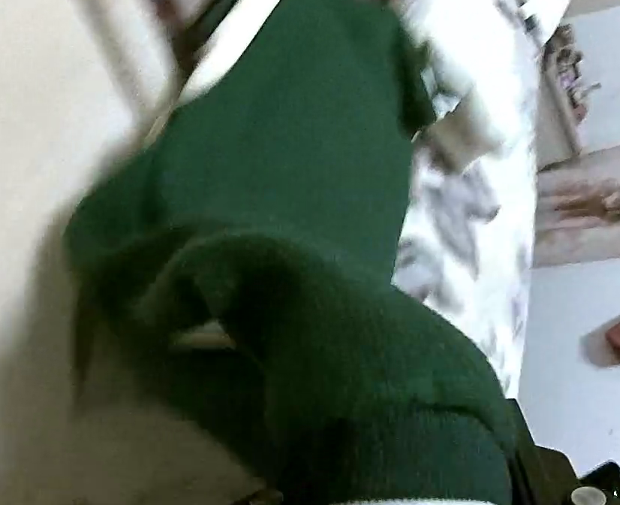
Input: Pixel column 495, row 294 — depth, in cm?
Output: 65.9 centimetres
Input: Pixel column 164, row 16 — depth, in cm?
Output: 27.8 centimetres
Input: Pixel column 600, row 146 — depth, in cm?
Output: 163.1 centimetres
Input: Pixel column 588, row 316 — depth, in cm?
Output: 139.5 centimetres
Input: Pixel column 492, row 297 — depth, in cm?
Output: 64.5 centimetres
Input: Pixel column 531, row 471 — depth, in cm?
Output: 7.7 centimetres
